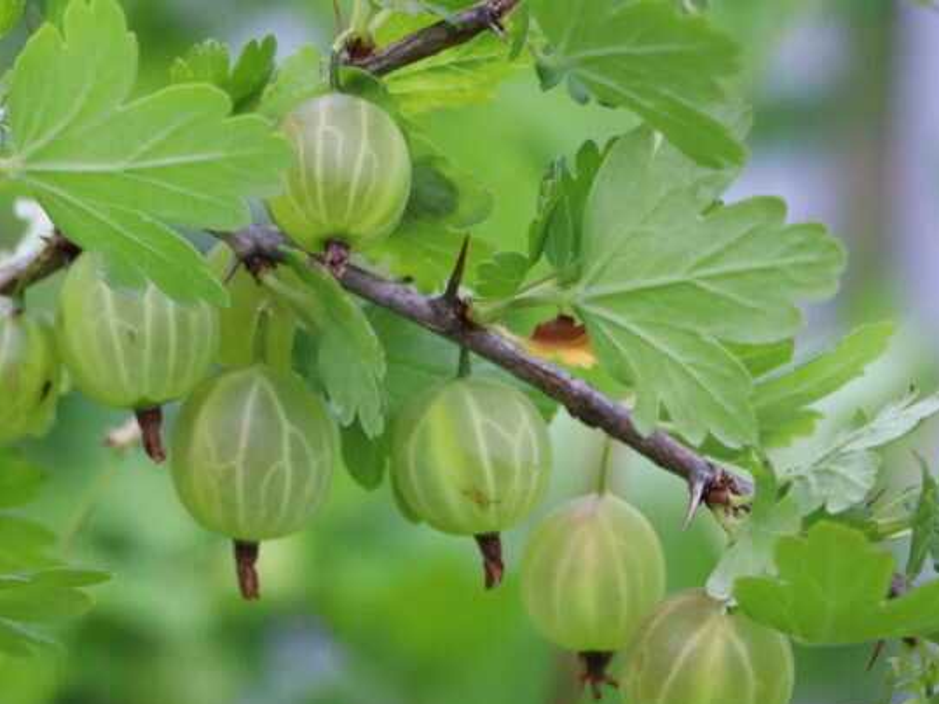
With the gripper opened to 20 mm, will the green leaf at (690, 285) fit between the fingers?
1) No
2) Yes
1)
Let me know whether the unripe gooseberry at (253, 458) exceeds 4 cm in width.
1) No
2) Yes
1)
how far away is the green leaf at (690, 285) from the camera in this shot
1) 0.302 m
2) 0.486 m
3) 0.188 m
1)
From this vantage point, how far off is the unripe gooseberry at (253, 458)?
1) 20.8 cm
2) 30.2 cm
2)
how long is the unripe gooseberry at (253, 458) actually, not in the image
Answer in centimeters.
2.2 cm
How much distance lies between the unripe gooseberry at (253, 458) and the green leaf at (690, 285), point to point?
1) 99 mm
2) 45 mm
2)
